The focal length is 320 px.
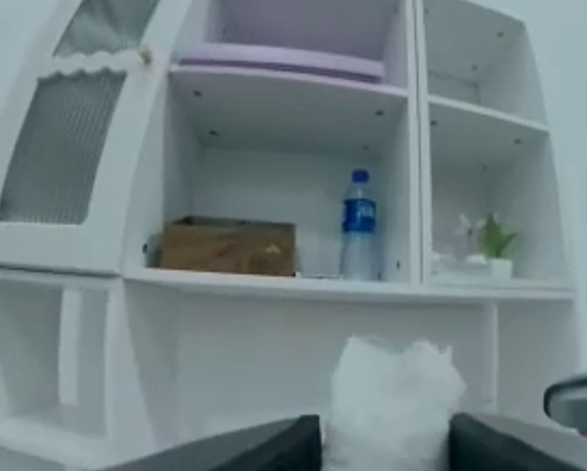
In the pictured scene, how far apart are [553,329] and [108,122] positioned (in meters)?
0.816

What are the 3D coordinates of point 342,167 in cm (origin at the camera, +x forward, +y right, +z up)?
(71.7, 10.4, 15.3)

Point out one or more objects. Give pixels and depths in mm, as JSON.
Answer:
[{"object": "wad", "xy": [389, 459], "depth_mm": 79}]

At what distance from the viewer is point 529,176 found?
0.541 meters

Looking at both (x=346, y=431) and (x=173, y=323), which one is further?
(x=173, y=323)

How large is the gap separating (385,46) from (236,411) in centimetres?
86.4

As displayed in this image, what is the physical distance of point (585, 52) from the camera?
82.4 centimetres

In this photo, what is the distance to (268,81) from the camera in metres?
0.517

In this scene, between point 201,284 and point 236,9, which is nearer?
point 201,284

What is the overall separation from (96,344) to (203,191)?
1.192 ft

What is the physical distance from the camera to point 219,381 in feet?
2.135

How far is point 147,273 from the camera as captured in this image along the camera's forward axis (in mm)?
439

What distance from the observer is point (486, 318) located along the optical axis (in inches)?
25.28

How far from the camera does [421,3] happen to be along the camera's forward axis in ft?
1.838

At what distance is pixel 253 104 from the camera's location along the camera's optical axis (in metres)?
0.583

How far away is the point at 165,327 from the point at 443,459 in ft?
1.860

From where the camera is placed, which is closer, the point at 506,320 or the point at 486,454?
the point at 486,454

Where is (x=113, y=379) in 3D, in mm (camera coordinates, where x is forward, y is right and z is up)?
(405, -247, -182)
